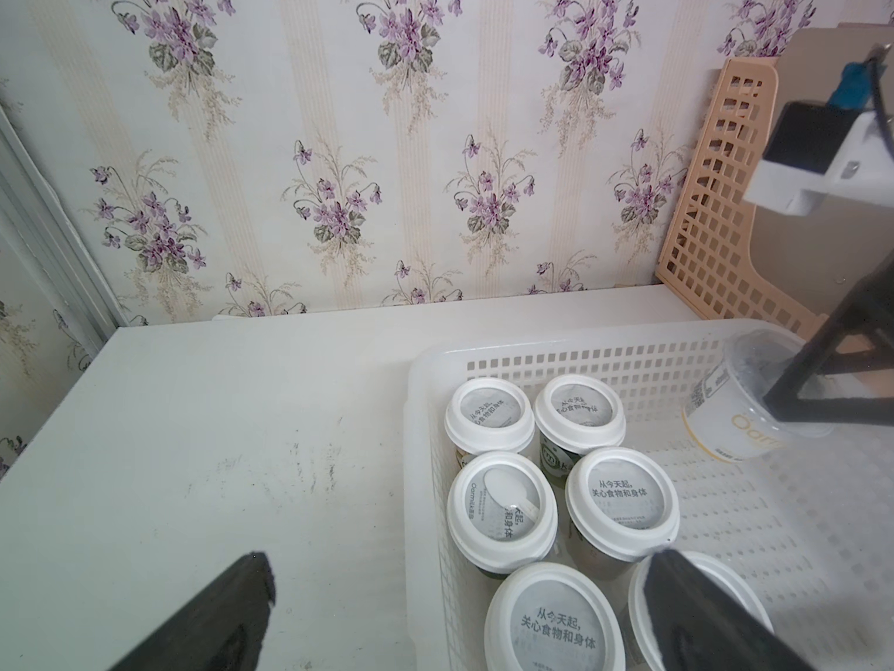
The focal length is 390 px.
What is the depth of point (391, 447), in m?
0.386
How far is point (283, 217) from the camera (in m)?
0.515
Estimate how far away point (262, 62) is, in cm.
42.8
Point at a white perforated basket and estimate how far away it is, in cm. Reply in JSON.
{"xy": [876, 548], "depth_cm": 28.1}
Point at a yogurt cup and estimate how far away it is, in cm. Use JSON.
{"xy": [552, 633], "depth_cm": 20.5}
